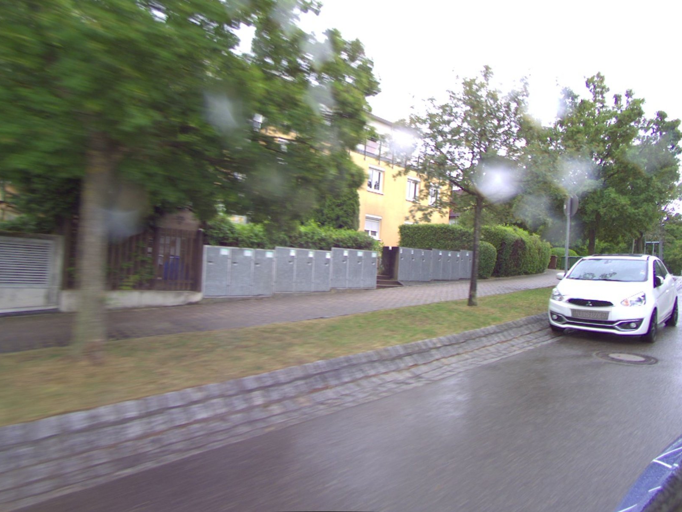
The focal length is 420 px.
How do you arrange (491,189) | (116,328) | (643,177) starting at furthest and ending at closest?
(643,177) → (491,189) → (116,328)

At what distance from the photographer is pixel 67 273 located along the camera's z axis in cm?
831

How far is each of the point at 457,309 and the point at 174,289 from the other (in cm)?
658

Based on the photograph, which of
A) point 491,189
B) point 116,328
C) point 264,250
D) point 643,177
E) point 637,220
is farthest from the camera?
point 637,220

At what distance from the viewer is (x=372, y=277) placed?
14.1 metres

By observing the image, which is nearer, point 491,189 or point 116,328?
point 116,328

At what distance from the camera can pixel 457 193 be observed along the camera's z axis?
9873 millimetres

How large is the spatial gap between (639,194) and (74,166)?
46.7 feet

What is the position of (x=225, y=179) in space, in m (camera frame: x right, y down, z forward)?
(-1.40, -0.88, 5.07)

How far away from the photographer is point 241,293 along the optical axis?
35.4 feet

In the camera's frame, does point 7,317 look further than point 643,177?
No

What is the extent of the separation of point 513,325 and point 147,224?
7897 mm

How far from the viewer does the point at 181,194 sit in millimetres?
5203

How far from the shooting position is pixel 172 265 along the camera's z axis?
385 inches

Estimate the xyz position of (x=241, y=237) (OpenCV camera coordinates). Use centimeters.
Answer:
(-255, -46, 1081)

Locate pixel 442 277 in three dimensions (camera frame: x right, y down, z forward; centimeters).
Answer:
(414, 85, 1740)

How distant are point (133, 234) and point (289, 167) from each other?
5.86 m

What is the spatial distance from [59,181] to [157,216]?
17.0 feet

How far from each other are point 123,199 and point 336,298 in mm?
6385

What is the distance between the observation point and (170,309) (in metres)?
9.03

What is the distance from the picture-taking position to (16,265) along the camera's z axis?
762 centimetres

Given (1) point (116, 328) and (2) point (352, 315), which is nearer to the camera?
(1) point (116, 328)

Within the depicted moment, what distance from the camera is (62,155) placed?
401 cm
